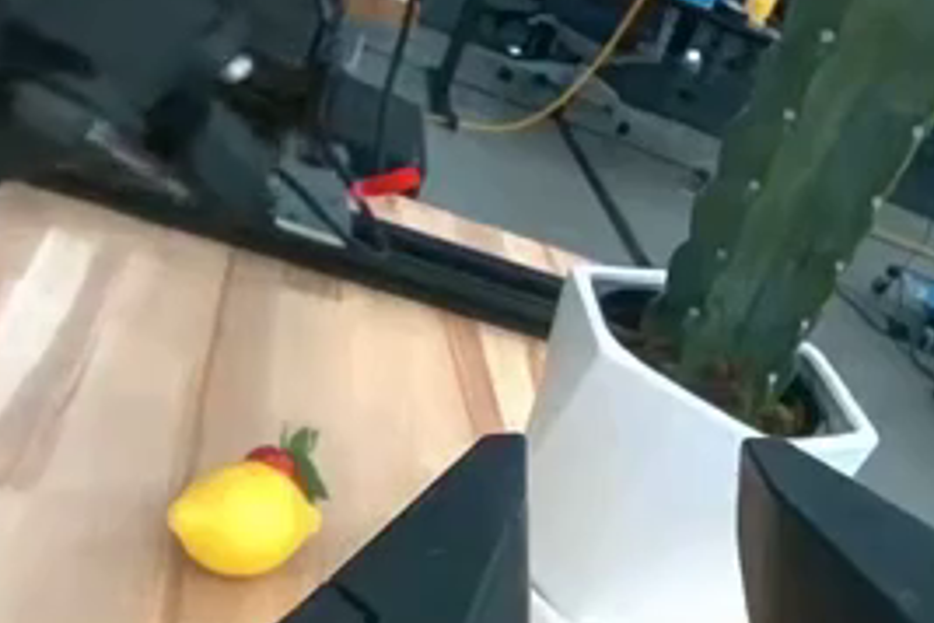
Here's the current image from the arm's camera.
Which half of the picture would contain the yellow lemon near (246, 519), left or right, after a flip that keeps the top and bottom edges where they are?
Right.

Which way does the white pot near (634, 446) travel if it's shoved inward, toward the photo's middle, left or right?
Left.

